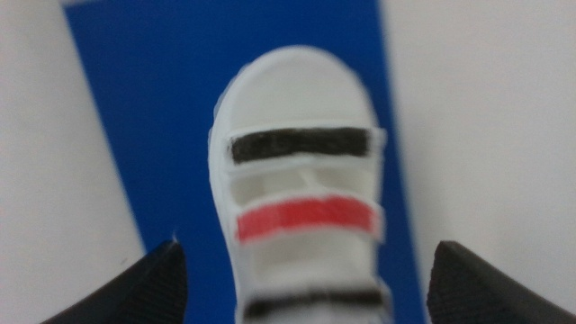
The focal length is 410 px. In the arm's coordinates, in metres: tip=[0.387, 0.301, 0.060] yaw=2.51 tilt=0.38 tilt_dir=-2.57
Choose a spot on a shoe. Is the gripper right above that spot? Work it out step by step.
Shoe: pixel (301, 216)
Spot straight below the gripper: (307, 273)
Gap right in the picture ~ -0.002 m
Gap up in the picture ~ 0.017 m
Picture right, in the arm's axes = (cos(yaw), sin(yaw)) = (cos(2.51), sin(2.51)) = (-0.807, 0.590)
Picture up, in the arm's axes = (-sin(yaw), cos(yaw)) = (-0.590, -0.807)
Move = gap right * picture right + gap up * picture up = -0.002 * (-0.807, 0.590) + 0.017 * (-0.590, -0.807) = (-0.008, -0.015) m
Target = tip + move = (0.387, 0.301) + (-0.008, -0.015) = (0.379, 0.286) m
Length of the move = sqrt((-0.008)**2 + (-0.015)**2) = 0.017 m
Lined up (within 0.02 m)? 0.017 < 0.02, so yes
